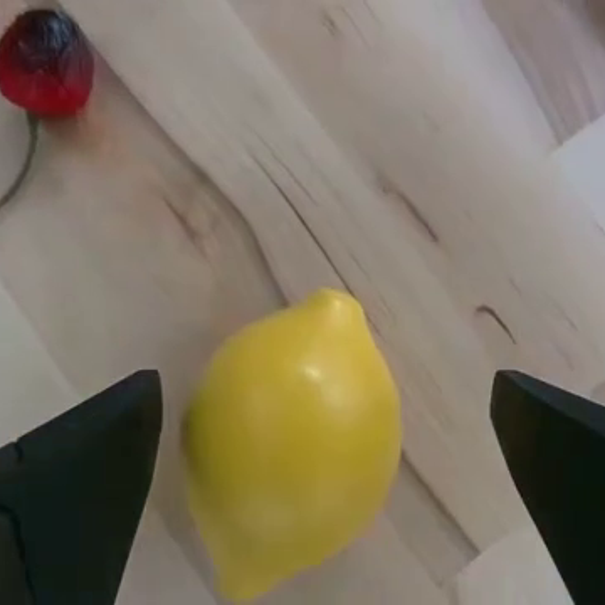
Q: lateral offset of the yellow toy lemon at column 294, row 441 from the end effector's fingertips. A rough figure will do. Don't use digits. Answer: one centimetre left
How far do the fingertips need to slide left or right to match up with the red cherry at column 44, row 63? A rough figure will do. Don't use digits. Answer: seven centimetres left
Forward distance along the gripper's axis, fingertips to the red cherry at column 44, row 63? A rough figure will do. Don't use digits. Answer: four centimetres
Up or down in my own frame, to aim at the red cherry at column 44, row 63? Answer: up
